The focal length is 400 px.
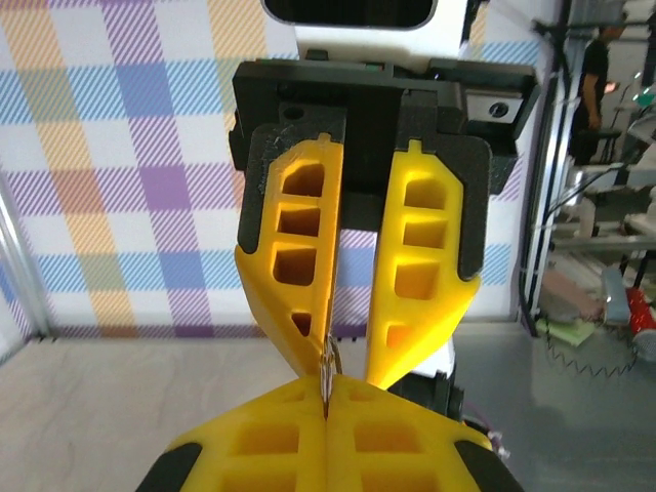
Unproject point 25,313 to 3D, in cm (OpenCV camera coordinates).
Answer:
(-63.8, 14.1, 85.5)

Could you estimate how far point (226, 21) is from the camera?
643mm

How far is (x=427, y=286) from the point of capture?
105 mm

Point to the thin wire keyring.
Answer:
[328, 366]

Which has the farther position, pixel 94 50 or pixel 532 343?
pixel 532 343

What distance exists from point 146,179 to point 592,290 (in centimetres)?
96.5

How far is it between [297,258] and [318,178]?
2.4cm

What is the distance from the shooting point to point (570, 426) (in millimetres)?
573

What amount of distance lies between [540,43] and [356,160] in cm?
66.6

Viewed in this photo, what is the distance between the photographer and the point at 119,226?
80.6cm

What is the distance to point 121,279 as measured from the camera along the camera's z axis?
0.854 m

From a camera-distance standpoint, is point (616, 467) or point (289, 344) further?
point (616, 467)

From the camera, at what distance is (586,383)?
0.648 m

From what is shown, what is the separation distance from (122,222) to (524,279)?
2.611 ft

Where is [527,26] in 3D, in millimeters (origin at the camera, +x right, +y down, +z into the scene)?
(322, -348, 626)

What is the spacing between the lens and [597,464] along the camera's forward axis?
51.7cm

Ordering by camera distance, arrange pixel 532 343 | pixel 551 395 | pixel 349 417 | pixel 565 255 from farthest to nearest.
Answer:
pixel 565 255
pixel 532 343
pixel 551 395
pixel 349 417

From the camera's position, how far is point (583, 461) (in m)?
0.522
